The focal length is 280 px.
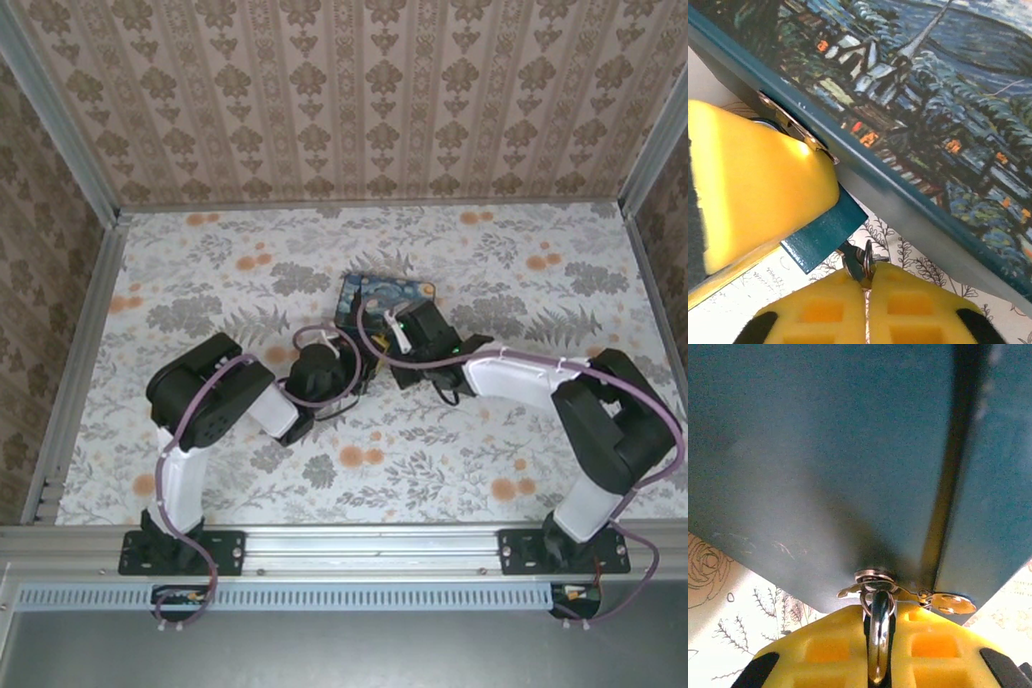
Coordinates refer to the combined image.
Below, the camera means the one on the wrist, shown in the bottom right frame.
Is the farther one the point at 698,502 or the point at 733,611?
the point at 733,611

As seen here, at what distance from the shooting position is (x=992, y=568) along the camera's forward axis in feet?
0.221

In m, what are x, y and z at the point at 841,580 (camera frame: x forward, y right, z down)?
(0.090, -0.006, 0.021)

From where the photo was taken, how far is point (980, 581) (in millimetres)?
75

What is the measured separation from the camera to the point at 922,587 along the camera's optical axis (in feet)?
0.271

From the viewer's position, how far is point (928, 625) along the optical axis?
7.4 centimetres

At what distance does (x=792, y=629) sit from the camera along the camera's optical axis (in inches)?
5.89

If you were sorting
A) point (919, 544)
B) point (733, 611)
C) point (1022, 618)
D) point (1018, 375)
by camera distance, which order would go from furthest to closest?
point (1022, 618) > point (733, 611) > point (919, 544) > point (1018, 375)

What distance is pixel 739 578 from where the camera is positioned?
10.4 centimetres

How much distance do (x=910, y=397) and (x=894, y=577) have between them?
2.18 inches

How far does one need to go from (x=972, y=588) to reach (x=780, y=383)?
0.071 m

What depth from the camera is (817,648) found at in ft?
0.236

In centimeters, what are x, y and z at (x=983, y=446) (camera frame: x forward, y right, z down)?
(3.9, 1.8, -1.0)

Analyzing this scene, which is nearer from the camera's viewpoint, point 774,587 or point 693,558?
point 693,558

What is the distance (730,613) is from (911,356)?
0.102 m

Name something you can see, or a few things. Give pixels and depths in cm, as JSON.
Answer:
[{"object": "shackle", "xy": [879, 619], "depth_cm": 7.1}]

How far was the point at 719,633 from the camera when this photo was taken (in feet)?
0.319

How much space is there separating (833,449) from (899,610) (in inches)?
2.32
